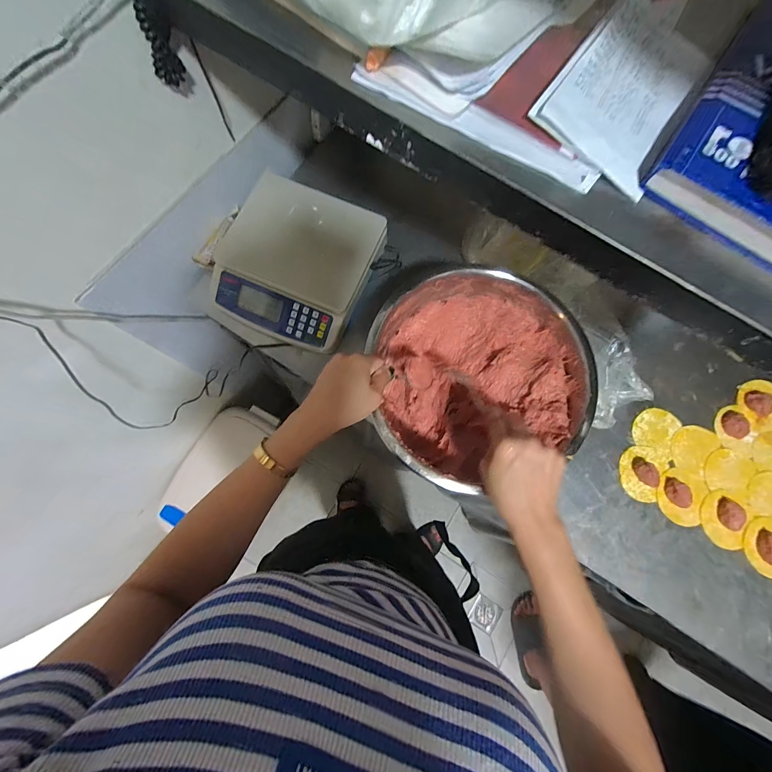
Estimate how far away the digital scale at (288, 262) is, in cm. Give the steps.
Opposite edges: (320, 190), (260, 344)
Physical span ~ 25.5 cm
Span in the image = sqrt((320 - 260)**2 + (344 - 190)**2) = 165 px
Focal length ~ 340 px
Depth = focal length * physical span / span in the image = 340 * 25.5 / 165 = 52.5 cm
